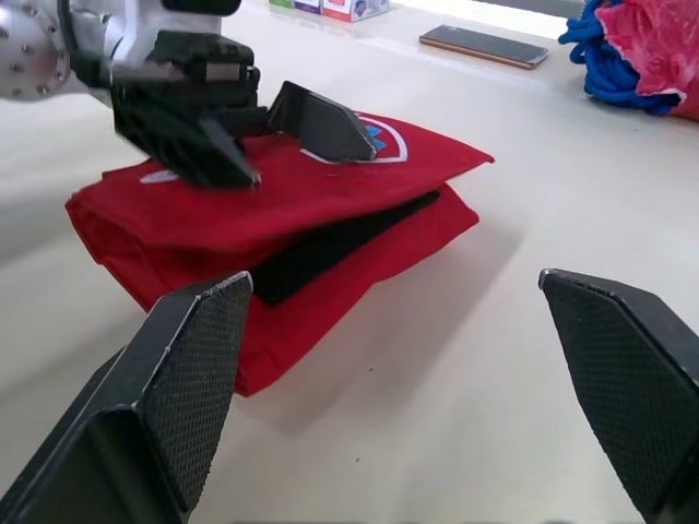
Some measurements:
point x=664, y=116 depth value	42 cm
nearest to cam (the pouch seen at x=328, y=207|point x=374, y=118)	the pouch seen at x=328, y=207
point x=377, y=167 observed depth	21 cm
